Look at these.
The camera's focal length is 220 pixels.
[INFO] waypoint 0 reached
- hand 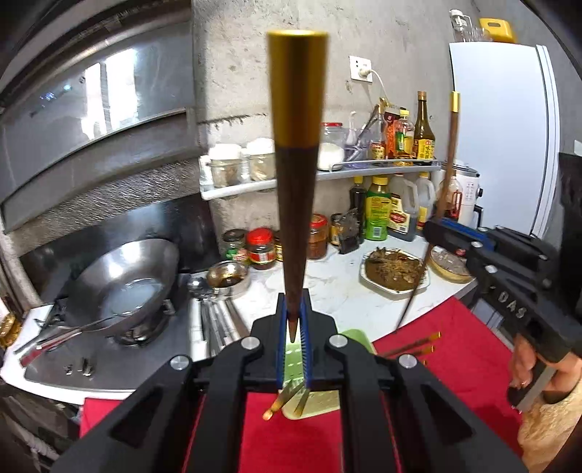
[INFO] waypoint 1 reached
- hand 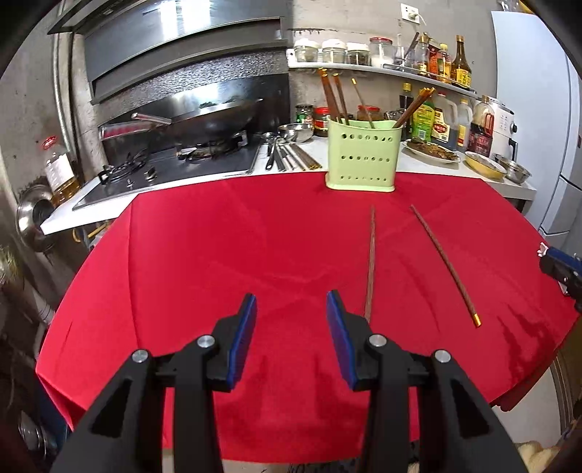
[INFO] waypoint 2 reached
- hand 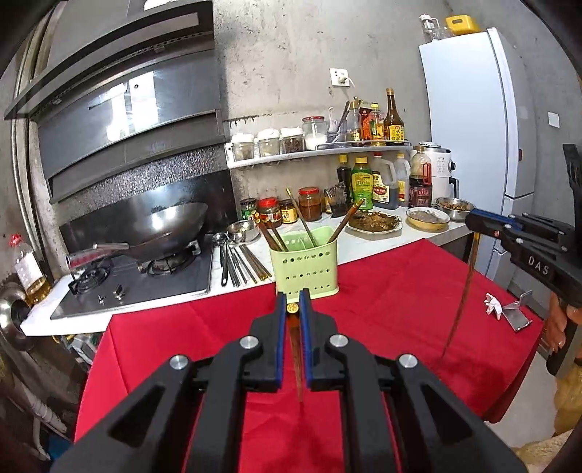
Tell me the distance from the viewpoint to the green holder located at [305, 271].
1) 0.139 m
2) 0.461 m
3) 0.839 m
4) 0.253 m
2
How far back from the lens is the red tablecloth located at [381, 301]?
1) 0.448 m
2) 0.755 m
1
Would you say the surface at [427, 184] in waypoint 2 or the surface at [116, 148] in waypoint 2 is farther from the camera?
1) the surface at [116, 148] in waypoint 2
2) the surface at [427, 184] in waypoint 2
2
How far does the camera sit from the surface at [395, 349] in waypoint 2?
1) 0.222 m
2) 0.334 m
2
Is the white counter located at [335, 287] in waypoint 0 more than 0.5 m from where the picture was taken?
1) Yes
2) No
1
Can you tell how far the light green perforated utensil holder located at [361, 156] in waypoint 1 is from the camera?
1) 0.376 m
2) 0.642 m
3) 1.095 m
1
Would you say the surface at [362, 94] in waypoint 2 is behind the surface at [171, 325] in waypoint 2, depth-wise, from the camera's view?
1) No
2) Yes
2
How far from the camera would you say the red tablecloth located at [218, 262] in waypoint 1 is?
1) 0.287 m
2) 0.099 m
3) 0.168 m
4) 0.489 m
1
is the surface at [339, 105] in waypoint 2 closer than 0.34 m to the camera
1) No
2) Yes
1
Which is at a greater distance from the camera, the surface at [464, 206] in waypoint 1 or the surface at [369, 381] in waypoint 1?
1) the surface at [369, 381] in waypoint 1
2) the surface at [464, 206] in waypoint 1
2
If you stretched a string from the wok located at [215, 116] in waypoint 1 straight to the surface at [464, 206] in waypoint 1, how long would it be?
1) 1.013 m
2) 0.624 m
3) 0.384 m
2
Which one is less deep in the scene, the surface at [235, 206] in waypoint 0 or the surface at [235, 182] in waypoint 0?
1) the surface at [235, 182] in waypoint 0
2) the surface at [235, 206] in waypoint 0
1
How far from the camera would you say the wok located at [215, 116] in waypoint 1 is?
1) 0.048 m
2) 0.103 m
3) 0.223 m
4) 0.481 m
4
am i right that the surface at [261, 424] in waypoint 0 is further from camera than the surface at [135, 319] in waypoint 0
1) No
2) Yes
1
